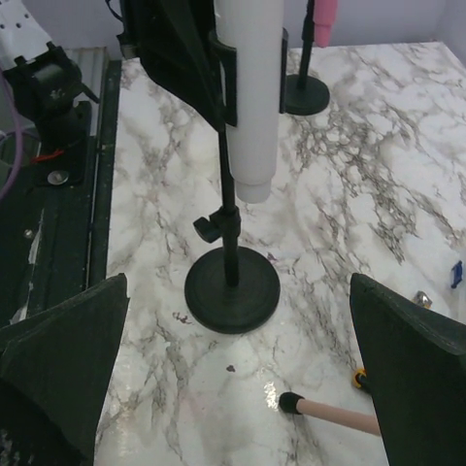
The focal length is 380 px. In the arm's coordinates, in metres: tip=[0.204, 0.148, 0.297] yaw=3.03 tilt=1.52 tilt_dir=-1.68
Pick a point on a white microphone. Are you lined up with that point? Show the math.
White microphone: at (249, 24)
Where the gripper would land if lowered vertically: (231, 428)
Offset right in the image ~ 0.003 m
Offset up in the image ~ 0.106 m
Image right, in the arm's axes = (cos(yaw), sin(yaw)) = (cos(3.03), sin(3.03)) = (-0.994, 0.111)
Image up, in the arm's axes = (-sin(yaw), cos(yaw)) = (-0.111, -0.994)
Move = offset right * image right + offset up * image up = 0.003 * (-0.994, 0.111) + 0.106 * (-0.111, -0.994) = (-0.015, -0.105) m
New position = tip + move = (0.204, 0.148) + (-0.015, -0.105) = (0.189, 0.043) m
Length of the move = sqrt((-0.015)**2 + (-0.105)**2) = 0.106 m
Lined up (within 0.02 m)? 0.106 >= 0.02, so no
